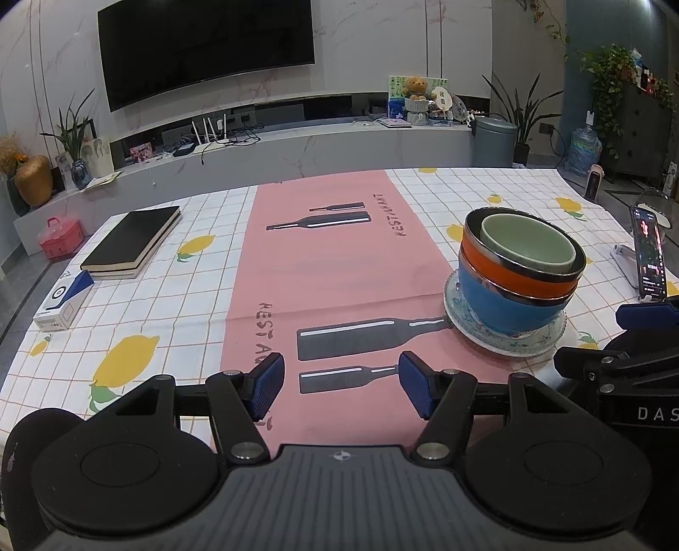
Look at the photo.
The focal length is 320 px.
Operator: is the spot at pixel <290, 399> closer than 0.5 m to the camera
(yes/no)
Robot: Yes
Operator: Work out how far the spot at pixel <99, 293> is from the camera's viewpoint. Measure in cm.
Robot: 40.4
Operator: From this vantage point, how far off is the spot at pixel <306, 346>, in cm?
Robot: 31.3
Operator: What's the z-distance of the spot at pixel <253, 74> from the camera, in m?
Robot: 1.426
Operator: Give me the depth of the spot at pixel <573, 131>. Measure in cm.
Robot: 179.8
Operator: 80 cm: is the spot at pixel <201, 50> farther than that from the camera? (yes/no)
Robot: Yes
